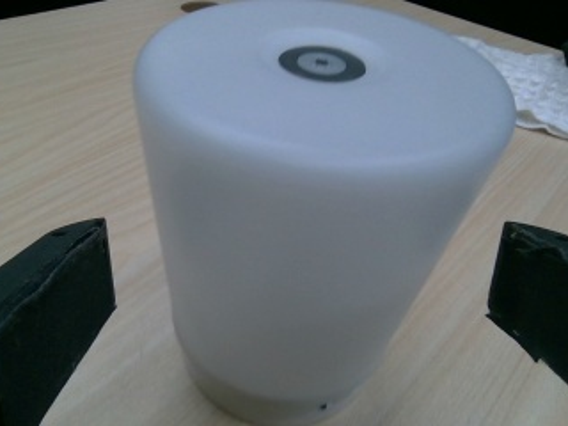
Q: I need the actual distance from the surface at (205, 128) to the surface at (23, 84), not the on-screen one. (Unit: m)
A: 0.314 metres
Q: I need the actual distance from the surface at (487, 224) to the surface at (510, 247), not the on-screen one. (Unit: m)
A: 0.162 metres
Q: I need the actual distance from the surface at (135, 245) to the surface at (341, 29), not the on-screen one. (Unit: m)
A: 0.145 metres
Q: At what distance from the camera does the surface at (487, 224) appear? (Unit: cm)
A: 22.7 centimetres
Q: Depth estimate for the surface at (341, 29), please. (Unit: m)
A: 0.101 metres
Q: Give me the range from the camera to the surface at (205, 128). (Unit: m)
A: 0.068 metres
